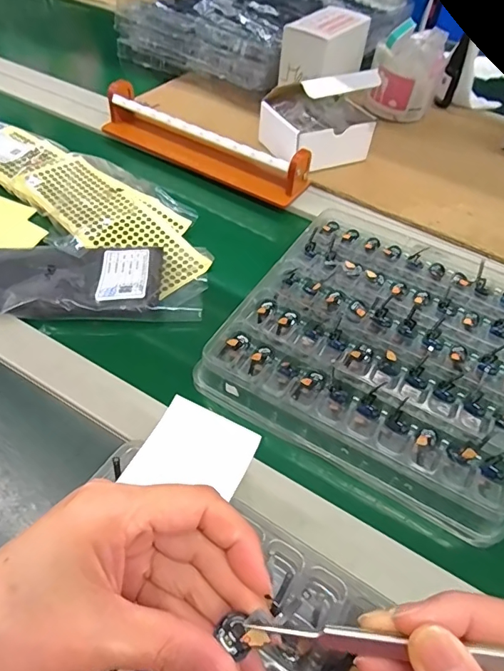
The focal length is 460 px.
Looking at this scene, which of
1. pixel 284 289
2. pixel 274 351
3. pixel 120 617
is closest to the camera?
pixel 120 617

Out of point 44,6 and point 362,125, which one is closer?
point 362,125

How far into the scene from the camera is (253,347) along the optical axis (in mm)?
398

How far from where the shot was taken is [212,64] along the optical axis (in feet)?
2.346

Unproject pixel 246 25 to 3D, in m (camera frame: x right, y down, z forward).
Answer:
(-0.009, -0.461, 0.685)

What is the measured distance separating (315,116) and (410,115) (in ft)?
0.667

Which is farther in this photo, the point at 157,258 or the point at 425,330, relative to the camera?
the point at 157,258

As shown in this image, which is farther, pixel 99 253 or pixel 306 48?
pixel 306 48

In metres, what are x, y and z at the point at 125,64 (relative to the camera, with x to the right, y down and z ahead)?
(-0.227, -0.489, 0.831)

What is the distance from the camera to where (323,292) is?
1.454 ft

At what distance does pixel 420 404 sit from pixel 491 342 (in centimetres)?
10.5

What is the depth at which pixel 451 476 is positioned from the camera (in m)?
0.330

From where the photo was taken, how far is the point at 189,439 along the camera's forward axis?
0.896ft

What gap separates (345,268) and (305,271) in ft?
0.135

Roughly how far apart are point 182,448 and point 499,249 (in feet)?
1.443

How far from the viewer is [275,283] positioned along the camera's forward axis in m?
0.444

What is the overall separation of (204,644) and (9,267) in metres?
0.397

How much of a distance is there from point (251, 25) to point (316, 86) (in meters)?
0.239

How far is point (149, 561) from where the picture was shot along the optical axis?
198mm

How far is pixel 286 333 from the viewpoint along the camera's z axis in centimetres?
40.9

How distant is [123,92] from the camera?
2.040ft

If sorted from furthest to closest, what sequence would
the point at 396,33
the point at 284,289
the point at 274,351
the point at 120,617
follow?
1. the point at 396,33
2. the point at 284,289
3. the point at 274,351
4. the point at 120,617

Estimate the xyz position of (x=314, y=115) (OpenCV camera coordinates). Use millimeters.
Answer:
(79, -280, 586)
